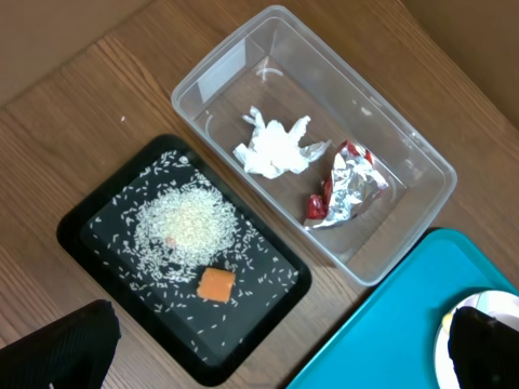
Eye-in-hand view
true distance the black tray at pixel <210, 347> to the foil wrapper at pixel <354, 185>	28 centimeters
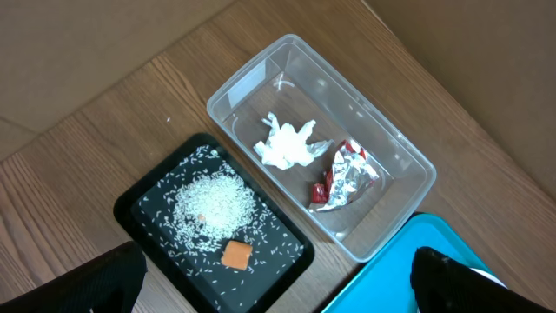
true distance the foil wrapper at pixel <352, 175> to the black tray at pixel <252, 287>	24 centimeters
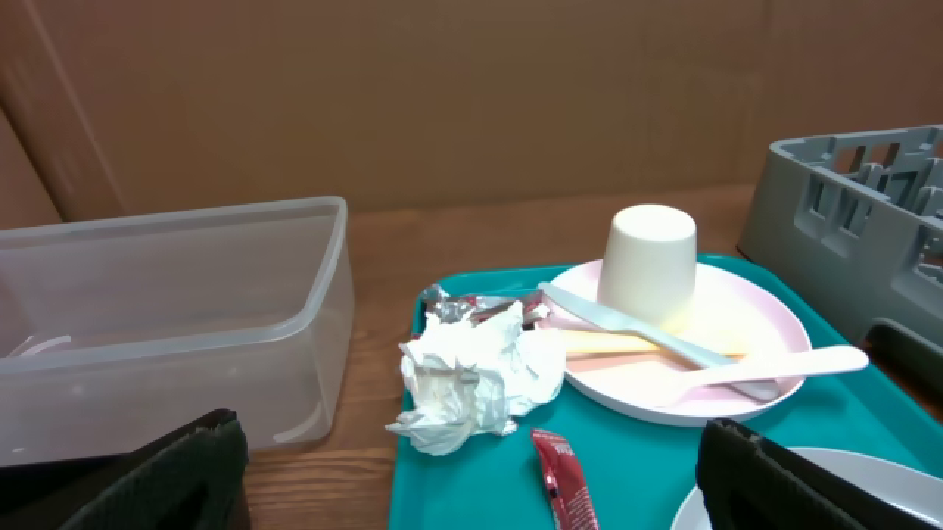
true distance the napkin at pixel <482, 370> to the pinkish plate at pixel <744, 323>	23 centimeters
